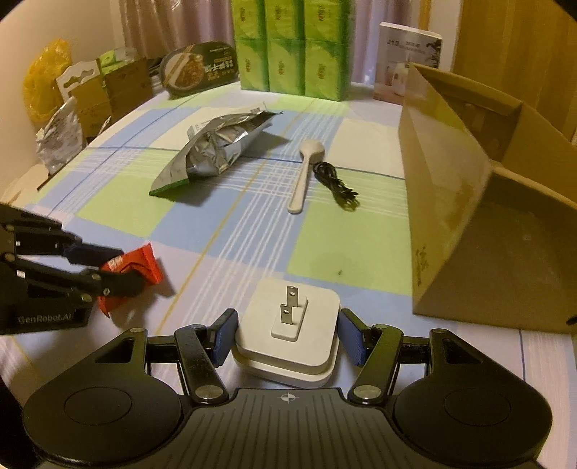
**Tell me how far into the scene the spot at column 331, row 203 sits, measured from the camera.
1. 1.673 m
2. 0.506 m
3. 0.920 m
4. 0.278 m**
4

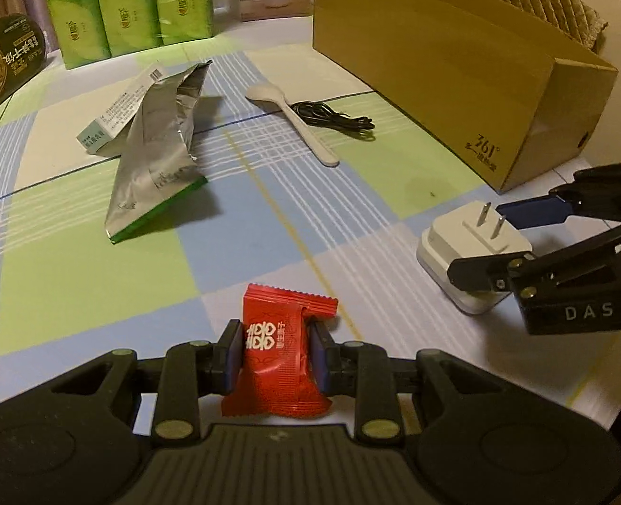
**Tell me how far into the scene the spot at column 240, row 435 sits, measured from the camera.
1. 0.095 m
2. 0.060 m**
2

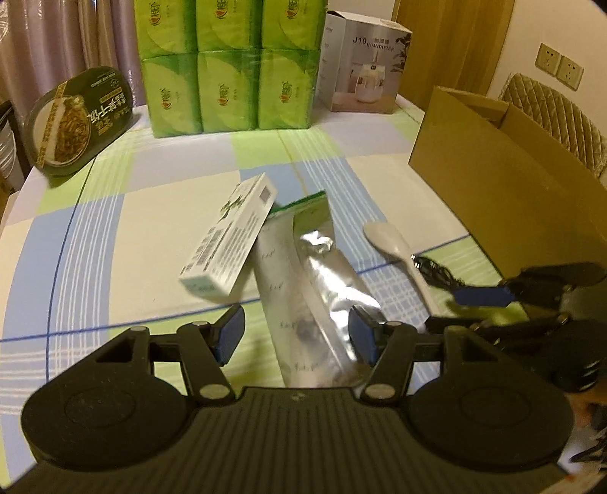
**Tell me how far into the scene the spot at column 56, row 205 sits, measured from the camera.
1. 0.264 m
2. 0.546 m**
1

